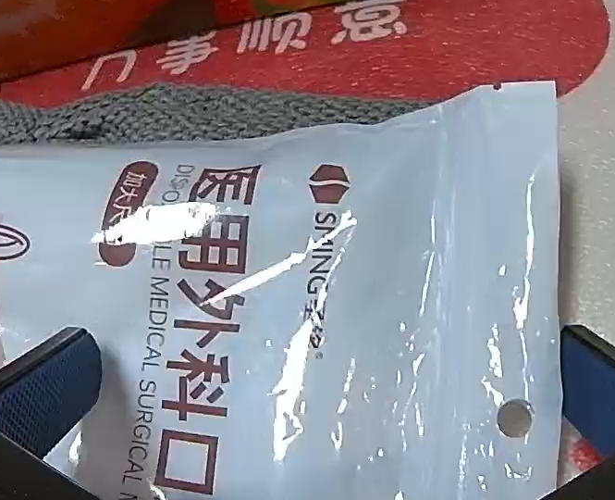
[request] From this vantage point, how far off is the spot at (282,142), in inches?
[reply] ~6.7 inches
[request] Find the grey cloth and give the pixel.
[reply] (135,113)
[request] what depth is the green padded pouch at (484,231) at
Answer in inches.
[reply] I don't see a green padded pouch.
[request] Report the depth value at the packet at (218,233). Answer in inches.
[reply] ~6.2 inches
